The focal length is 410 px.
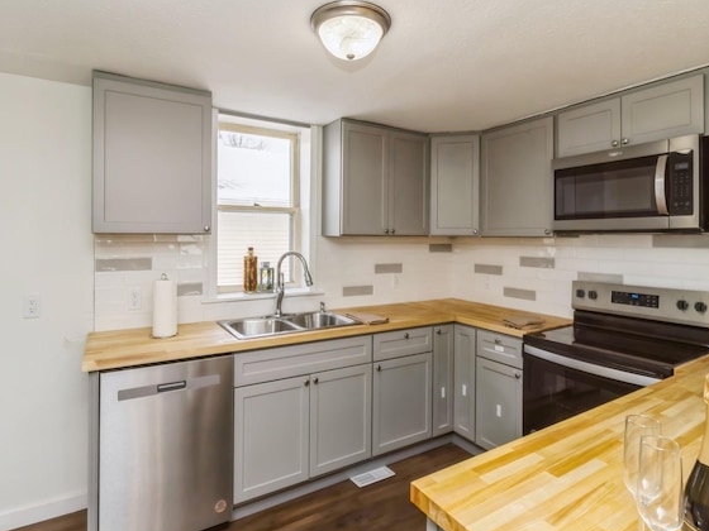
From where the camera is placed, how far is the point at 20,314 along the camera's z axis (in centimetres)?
205

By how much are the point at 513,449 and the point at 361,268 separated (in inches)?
87.3

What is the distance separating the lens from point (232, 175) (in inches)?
107

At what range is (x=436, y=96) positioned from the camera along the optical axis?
236 centimetres

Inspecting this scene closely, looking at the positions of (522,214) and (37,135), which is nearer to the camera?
(37,135)

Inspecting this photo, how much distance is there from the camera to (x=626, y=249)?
251 cm

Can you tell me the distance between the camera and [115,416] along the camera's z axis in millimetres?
1759

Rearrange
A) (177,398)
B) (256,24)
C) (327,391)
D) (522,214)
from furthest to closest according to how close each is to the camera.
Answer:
1. (522,214)
2. (327,391)
3. (177,398)
4. (256,24)

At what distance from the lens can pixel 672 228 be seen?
1986mm

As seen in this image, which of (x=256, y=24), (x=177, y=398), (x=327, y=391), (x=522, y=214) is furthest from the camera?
(x=522, y=214)

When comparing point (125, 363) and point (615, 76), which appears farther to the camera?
point (615, 76)

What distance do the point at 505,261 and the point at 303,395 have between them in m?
1.94

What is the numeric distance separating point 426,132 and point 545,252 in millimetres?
1255

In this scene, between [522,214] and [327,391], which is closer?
[327,391]

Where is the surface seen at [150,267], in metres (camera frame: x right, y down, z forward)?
(-1.21, 0.01, 2.36)

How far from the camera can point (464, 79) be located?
210 cm

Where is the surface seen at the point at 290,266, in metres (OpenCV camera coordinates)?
(-0.48, 0.00, 3.02)

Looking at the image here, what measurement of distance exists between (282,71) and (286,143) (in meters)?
0.99

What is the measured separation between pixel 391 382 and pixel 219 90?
2050mm

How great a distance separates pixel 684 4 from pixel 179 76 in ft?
7.03

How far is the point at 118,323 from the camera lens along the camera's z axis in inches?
89.4

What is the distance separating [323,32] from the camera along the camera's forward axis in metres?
1.50

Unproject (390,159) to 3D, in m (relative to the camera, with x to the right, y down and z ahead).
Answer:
(0.26, -0.78, 2.97)
